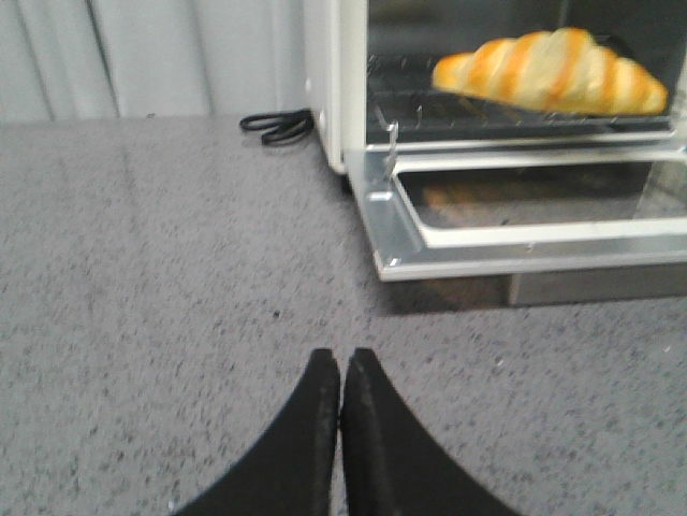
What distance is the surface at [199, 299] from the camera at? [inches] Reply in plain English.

The surface at [199, 299] has a depth from the camera of 11.7 inches.

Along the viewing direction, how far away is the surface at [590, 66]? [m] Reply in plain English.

In camera coordinates, the surface at [590, 66] has a depth of 0.346 metres.

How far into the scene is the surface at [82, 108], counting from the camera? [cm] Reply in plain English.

From the viewpoint of this photo, the surface at [82, 108] is 60.9 centimetres away.

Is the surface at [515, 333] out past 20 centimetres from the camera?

Yes

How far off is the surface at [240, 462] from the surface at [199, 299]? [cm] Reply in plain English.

Straight-line distance, the surface at [199, 299] to the surface at [240, 462]: 24.1 centimetres.

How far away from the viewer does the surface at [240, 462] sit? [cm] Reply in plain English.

From the viewpoint of this photo, the surface at [240, 462] is 6.7 centimetres away.

